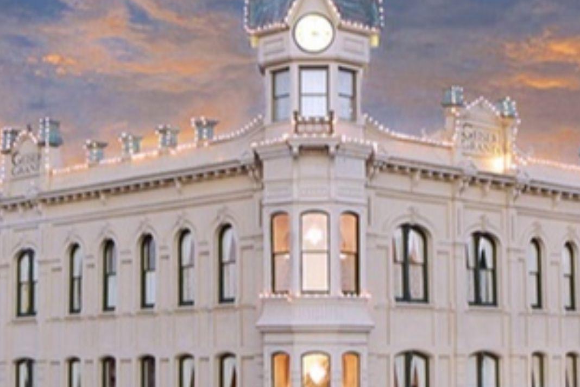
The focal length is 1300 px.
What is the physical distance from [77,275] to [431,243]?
11985 millimetres

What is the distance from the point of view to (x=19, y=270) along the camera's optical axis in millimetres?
45311

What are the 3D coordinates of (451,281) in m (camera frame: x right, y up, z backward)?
(4.85, -2.65, -39.05)

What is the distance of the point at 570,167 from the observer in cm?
4408

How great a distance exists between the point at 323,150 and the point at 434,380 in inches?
317

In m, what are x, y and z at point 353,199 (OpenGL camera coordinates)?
(1.72, -0.16, -35.44)

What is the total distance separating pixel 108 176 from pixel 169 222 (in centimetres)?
340

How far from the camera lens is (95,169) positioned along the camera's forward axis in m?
42.4

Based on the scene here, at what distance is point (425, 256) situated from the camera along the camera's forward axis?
1519 inches

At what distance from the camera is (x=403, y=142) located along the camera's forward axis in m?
37.8

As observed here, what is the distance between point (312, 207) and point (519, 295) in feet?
31.7

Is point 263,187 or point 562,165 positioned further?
point 562,165

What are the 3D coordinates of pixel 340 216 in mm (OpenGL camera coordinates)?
(1380, -628, -35356)

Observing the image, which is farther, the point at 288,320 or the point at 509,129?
the point at 509,129

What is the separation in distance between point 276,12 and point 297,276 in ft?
24.2

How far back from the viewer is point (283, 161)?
3538 cm

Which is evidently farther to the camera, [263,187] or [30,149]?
[30,149]

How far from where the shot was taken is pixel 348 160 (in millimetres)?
35479

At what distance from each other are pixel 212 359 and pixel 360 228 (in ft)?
19.8

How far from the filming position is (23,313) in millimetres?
44934

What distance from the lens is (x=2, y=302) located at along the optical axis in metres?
45.4
